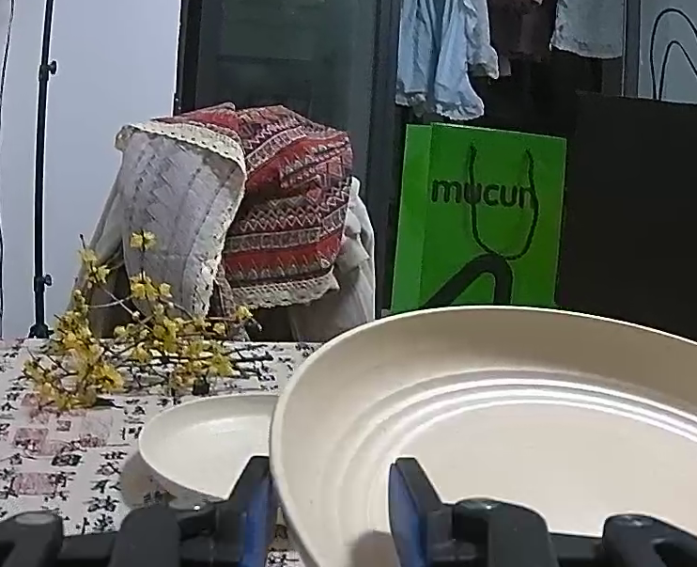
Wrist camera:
[INFO] the large cream plate near (x=541, y=427) distance from lens: 0.7 ft
[INFO] can see the smaller cream plate: yes
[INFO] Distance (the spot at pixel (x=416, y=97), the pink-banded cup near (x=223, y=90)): no pink-banded cup visible
[INFO] Distance (the spot at pixel (x=342, y=208), the spot at pixel (x=5, y=12)): 4.1 ft
